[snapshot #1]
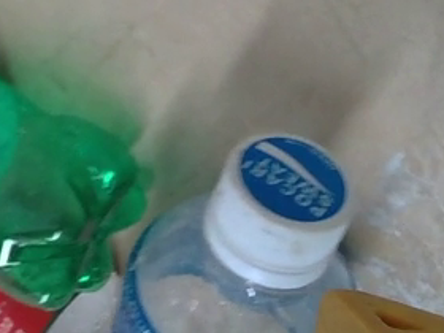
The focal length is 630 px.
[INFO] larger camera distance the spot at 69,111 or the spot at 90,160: The spot at 69,111
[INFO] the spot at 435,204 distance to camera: 17 cm
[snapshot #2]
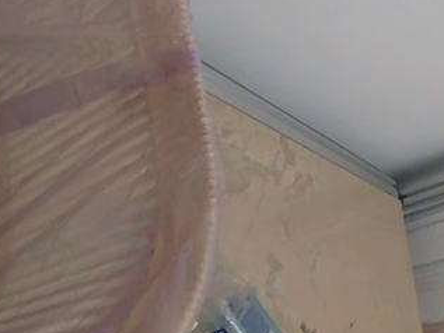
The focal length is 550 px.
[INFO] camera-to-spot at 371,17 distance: 69 cm
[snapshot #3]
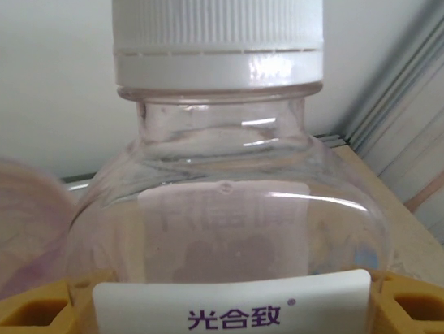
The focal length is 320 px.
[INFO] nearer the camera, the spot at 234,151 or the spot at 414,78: The spot at 234,151
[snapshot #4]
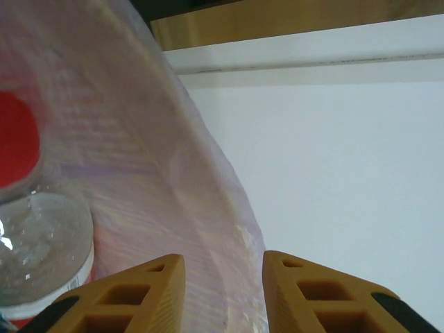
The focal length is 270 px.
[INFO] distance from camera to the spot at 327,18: 30 cm
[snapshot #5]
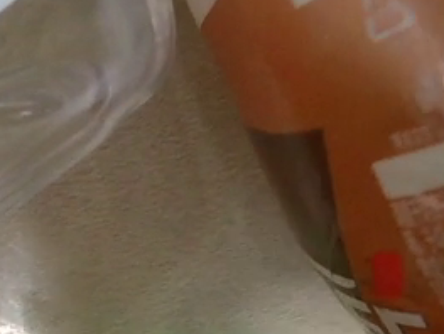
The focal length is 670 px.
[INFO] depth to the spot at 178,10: 9 cm
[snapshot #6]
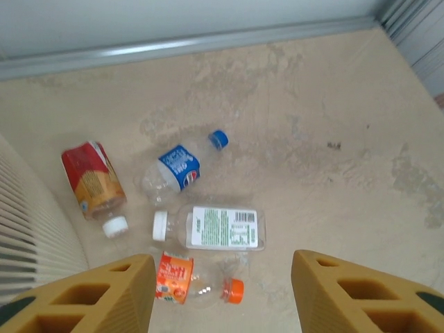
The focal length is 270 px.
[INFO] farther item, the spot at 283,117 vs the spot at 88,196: The spot at 283,117
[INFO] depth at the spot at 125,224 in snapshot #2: 18 cm
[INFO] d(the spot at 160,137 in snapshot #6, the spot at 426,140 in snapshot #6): 55 cm
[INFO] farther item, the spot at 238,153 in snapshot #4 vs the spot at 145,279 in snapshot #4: The spot at 238,153 in snapshot #4
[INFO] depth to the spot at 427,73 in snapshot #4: 28 cm
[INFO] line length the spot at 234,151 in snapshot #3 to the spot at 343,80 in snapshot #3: 86 cm
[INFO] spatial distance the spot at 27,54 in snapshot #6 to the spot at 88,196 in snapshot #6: 38 cm
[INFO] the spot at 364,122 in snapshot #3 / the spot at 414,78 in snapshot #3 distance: 18 cm
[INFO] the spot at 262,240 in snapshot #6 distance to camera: 38 cm
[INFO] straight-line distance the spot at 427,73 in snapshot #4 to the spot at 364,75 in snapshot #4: 6 cm
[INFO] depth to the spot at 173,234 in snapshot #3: 6 cm
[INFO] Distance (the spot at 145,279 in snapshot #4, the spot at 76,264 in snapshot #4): 6 cm
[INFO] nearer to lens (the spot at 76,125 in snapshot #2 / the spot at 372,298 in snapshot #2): The spot at 76,125 in snapshot #2
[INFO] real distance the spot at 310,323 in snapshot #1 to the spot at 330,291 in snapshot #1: 7 cm
